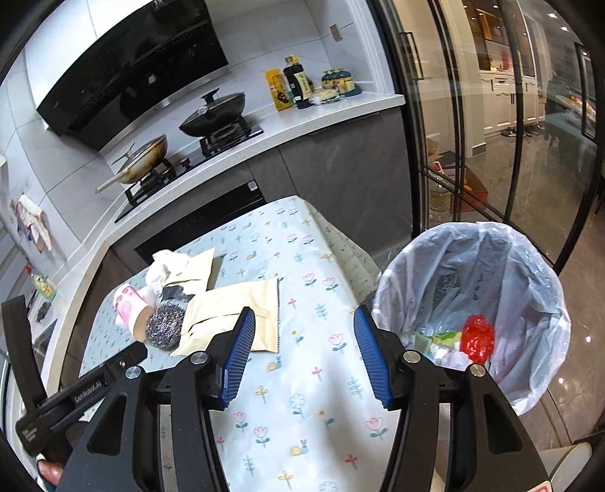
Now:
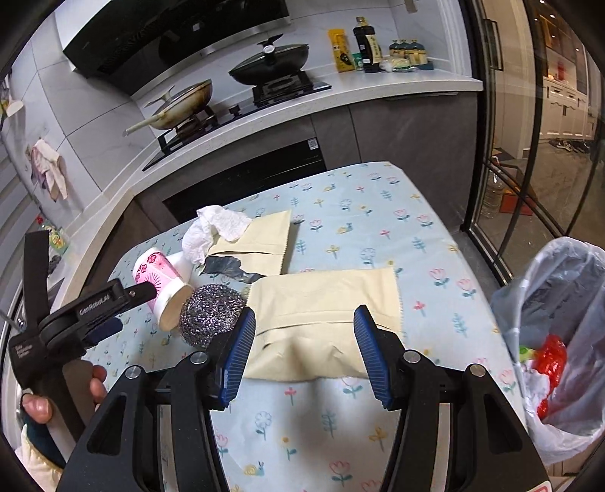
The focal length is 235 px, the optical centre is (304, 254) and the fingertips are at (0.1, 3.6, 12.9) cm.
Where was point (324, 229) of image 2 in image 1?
[238, 258]
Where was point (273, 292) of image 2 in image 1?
[198, 303]
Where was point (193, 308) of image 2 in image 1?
[153, 320]
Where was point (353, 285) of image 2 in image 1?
[243, 292]
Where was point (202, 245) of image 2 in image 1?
[159, 279]
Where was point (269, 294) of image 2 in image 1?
[196, 305]
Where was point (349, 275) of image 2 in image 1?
[242, 286]
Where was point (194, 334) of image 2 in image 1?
[153, 335]
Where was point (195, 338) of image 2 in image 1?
[153, 339]
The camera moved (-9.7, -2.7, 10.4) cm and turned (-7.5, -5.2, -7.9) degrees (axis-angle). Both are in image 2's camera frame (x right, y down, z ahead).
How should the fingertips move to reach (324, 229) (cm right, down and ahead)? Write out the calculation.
Match in image 1: (238, 258)
Lens distortion: small
Without the rotation = (238, 258) rotated by (7.5, 5.2, 7.9) degrees = (262, 220)
Parallax in x = 262 - 324 = -62 px
Pixels from centre = 262 - 304 = -42 px
Depth = (focal length * move right - pixels from centre * move ahead) / parallax = (235 * (-9.7) - (-42) * 10.4) / (-62) = (-2279.5 - (-436.8)) / (-62) = -1842.7 / (-62) = 29.7 cm
Right of the camera = (x - centre x) * depth / focal length = (324 - 304) * 29.7 / 235 = 2.5 cm
Down from the camera = (y - centre y) * depth / focal length = (229 - 254) * 29.7 / 235 = -3.2 cm
From the fingertips = (right, down, depth) - fingertips = (2.5, -3.2, 29.7) - (0.1, 3.6, 12.9) = (2.4, -6.8, 16.8) cm
Would the fingertips close on that exact spot? no
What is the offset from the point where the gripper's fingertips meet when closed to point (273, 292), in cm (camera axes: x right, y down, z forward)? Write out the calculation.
Match in image 1: (198, 303)
Lens distortion: too large to triangulate
Estimated depth ~ 21.7 cm
Right of the camera = (x - centre x) * depth / focal length = (273 - 304) * 21.7 / 235 = -2.9 cm
Down from the camera = (y - centre y) * depth / focal length = (292 - 254) * 21.7 / 235 = 3.5 cm
From the fingertips = (right, down, depth) - fingertips = (-2.9, 3.5, 21.7) - (0.1, 3.6, 12.9) = (-3.0, -0.1, 8.8) cm
Would the fingertips close on that exact spot? no
